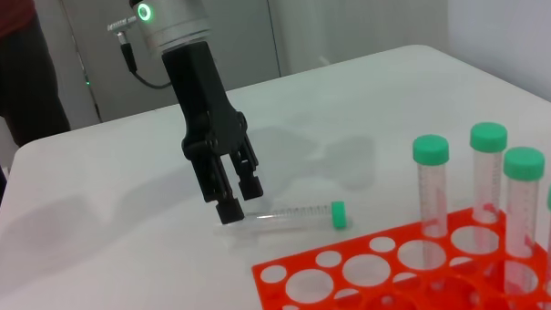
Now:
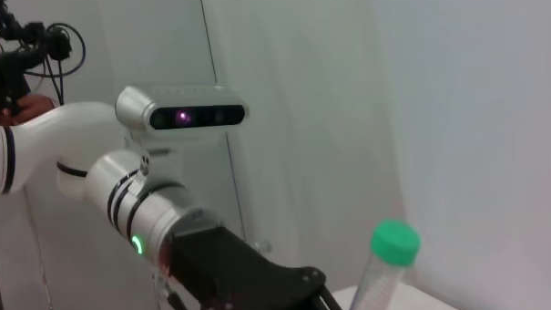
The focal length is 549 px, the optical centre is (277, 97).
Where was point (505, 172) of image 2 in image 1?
out of view
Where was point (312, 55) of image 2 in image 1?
out of view
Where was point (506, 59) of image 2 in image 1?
out of view
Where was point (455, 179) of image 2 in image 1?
out of view
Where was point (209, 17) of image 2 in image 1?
out of view
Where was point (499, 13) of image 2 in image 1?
out of view
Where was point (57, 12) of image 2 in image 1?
out of view
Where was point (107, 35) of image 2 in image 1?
out of view
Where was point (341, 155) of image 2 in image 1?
out of view
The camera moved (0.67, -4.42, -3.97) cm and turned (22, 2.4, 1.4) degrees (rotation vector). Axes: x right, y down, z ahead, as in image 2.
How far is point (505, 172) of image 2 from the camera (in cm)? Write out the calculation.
Match in image 1: out of view, so can't triangulate
Depth ≈ 69.3 cm
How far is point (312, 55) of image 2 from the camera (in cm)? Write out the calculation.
Match in image 1: out of view, so can't triangulate
Depth ≈ 114.4 cm
